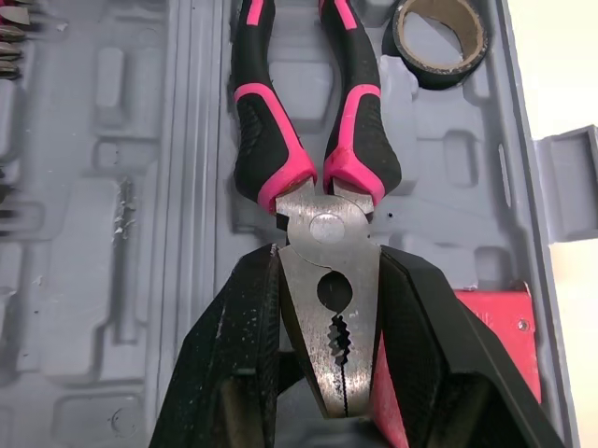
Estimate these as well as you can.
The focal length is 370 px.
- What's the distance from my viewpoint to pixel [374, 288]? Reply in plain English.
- I'd estimate 8.9 cm.
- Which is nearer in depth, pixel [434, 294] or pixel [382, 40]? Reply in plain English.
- Pixel [434, 294] is in front.
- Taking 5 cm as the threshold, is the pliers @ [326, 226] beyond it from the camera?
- yes
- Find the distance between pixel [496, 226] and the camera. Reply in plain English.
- Its depth is about 13.8 cm.
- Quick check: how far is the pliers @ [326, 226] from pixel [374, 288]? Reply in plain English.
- ~2.1 cm
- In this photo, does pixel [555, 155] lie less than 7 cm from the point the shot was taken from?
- no
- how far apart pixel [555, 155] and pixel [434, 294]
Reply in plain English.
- Roughly 9.9 cm in a straight line.
